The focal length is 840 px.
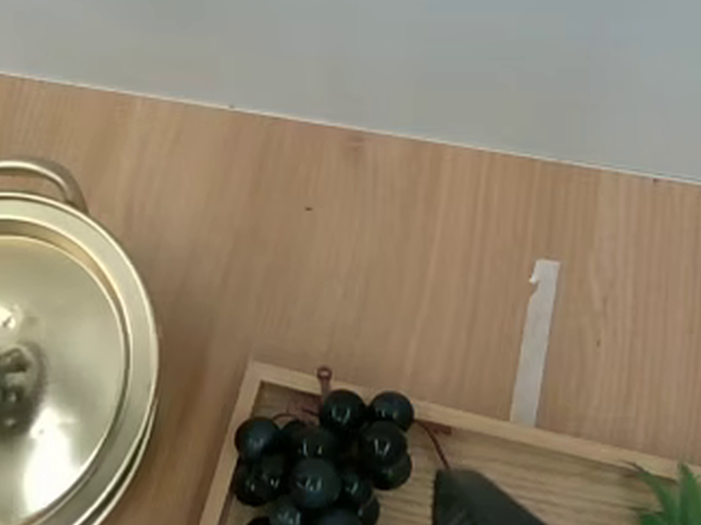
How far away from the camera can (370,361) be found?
422mm

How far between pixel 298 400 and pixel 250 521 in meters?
0.060

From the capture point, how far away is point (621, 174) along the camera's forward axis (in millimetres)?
455

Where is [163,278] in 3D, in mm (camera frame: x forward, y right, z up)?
(447, -100, -9)

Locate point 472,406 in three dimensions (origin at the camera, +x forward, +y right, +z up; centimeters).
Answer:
(41.0, 5.8, -7.0)

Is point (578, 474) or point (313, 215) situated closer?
point (578, 474)

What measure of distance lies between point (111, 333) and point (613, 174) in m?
0.271

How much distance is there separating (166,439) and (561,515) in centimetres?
19.0

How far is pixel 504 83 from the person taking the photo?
1.347 feet

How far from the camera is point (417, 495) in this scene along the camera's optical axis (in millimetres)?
385

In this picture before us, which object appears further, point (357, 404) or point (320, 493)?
point (357, 404)

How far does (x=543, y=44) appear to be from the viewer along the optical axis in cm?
37.7

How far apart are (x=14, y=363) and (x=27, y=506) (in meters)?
0.061

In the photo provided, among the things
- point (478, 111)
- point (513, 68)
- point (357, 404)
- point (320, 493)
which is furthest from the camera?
point (478, 111)

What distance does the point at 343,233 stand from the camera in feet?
1.479

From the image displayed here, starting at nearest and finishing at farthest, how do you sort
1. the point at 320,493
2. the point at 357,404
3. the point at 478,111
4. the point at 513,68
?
the point at 320,493 → the point at 357,404 → the point at 513,68 → the point at 478,111

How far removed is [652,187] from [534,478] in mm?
169

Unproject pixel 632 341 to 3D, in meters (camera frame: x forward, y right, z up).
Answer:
(0.418, 0.137, -0.039)

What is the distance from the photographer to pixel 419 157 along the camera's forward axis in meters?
0.466

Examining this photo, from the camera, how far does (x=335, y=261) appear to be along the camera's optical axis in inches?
17.51

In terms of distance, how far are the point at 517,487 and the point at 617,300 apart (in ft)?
0.358

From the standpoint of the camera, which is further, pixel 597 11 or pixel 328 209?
pixel 328 209

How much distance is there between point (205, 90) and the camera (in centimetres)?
47.7
